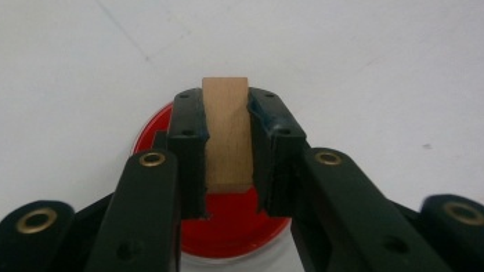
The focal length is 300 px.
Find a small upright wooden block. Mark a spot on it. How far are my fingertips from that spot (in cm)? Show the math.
Where the fingertips would meet: at (222, 121), depth ≈ 10.8 cm
Small upright wooden block: at (226, 134), depth ≈ 10.3 cm
Forward = object depth - fingertip depth = 10.3 - 10.8 = -0.5 cm
Right of the fingertips ≈ 0.1 cm
Down from the fingertips ≈ 0.5 cm
Straight-line distance = √(forward² + right² + down²) = √((-0.5)² + 0.1² + 0.5²) = 0.7 cm
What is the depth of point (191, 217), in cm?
8.8
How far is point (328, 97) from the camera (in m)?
0.158
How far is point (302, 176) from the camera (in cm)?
7.9
